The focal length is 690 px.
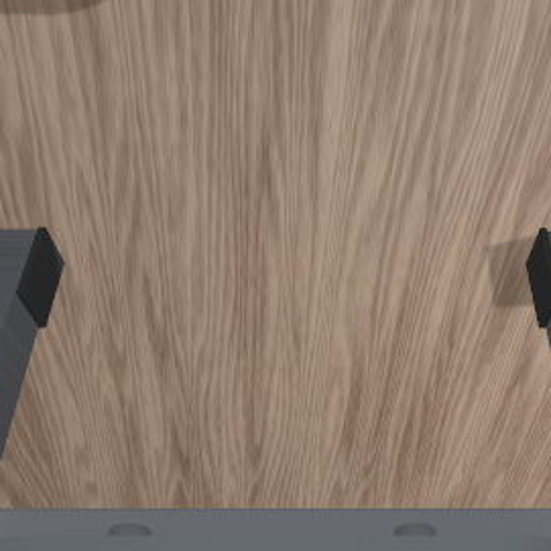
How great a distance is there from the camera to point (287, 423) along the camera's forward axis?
0.370 metres

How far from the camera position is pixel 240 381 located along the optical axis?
34.4cm

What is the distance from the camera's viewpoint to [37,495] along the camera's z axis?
410mm

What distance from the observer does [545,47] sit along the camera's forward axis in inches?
8.62

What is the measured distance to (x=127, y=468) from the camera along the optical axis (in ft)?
1.294

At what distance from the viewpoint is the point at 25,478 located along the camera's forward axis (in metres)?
0.398
